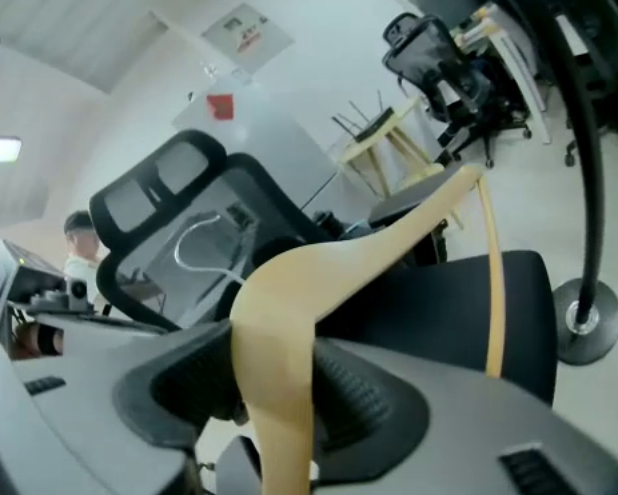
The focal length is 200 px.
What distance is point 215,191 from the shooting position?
466mm

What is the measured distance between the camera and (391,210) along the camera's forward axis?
17.20 inches

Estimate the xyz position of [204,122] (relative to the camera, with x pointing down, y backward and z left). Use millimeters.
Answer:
(-654, -833, 527)

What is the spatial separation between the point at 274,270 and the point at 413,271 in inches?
18.90

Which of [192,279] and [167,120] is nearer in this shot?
[192,279]

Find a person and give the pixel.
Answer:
(83,247)

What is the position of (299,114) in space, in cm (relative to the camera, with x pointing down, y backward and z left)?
(-95.1, -125.9, 4.0)

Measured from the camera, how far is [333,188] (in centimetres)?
112.4

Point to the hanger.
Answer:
(370, 244)

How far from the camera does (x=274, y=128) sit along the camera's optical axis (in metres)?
0.956

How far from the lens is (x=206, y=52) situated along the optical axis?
97.6 centimetres

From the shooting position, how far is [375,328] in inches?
18.94

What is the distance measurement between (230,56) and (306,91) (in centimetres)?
64.2

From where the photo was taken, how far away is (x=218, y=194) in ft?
1.535

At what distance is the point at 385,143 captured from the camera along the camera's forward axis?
136.2cm

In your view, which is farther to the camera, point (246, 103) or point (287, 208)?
point (246, 103)

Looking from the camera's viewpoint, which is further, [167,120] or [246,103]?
[167,120]

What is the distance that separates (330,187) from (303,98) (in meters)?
0.751

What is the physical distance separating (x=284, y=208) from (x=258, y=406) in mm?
477
